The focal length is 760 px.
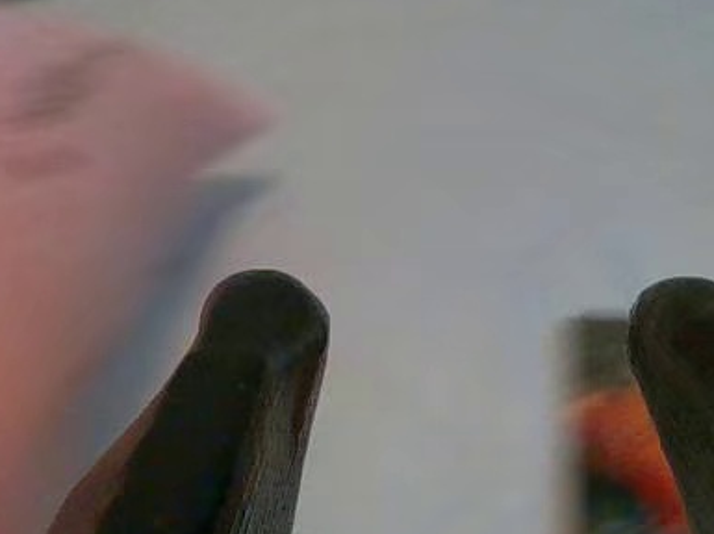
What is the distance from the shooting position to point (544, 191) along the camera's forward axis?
447 millimetres

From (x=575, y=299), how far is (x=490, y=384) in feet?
0.246

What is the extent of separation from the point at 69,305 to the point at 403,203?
244mm

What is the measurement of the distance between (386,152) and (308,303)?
15.43 inches

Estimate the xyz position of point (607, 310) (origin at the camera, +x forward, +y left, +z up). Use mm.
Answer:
(355, -120, -21)

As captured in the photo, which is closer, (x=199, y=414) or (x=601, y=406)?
(x=199, y=414)

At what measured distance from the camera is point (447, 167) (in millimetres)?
473

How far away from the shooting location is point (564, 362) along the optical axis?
0.327 meters

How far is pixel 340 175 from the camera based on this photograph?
0.465 metres

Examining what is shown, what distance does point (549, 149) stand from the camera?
1.605 ft

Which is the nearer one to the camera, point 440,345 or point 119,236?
point 119,236

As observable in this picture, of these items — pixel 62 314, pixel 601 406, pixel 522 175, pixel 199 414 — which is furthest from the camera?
pixel 522 175

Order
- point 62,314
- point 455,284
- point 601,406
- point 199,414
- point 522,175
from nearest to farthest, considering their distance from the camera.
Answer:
point 199,414 < point 62,314 < point 601,406 < point 455,284 < point 522,175

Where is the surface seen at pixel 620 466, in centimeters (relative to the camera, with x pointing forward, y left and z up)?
(28.3, -10.1, -7.7)

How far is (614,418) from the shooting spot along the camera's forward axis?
30.0 centimetres

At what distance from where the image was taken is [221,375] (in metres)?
0.079

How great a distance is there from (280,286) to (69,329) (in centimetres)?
13.7

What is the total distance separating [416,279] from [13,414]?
0.720ft

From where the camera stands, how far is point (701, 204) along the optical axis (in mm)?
433

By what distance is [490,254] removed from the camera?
0.396 m

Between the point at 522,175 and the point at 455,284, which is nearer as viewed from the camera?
the point at 455,284

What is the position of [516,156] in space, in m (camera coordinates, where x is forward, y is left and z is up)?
(0.483, -0.103, 0.071)

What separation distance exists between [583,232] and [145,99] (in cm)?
23.7
